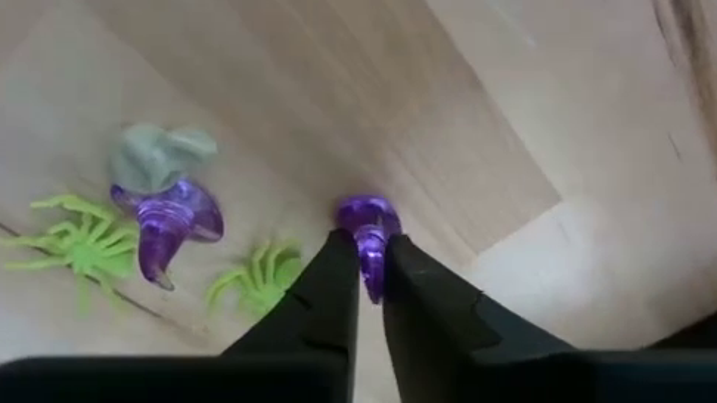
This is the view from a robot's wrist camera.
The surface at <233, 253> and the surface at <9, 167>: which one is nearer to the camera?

the surface at <9, 167>

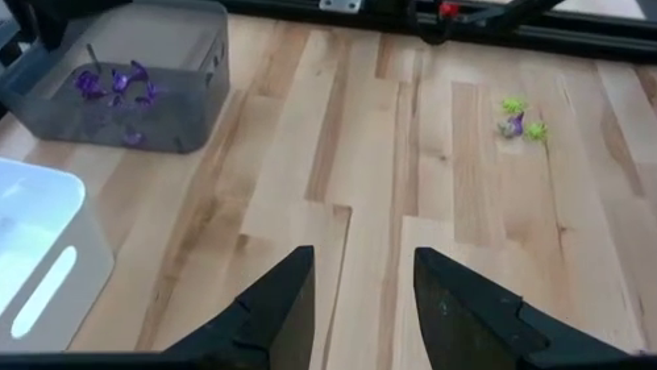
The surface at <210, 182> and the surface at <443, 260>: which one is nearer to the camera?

the surface at <443, 260>

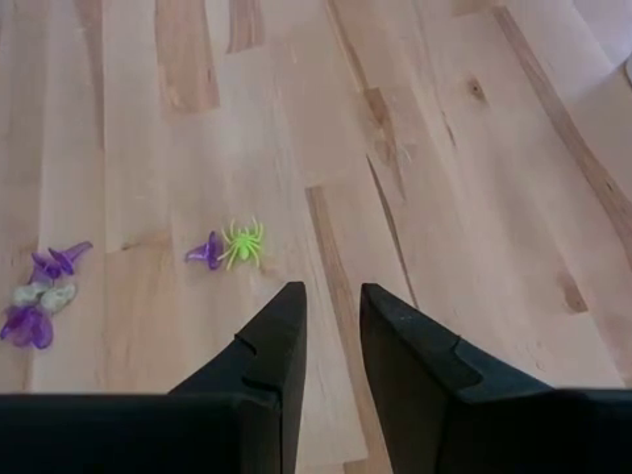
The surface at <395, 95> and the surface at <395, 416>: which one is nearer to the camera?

the surface at <395, 416>

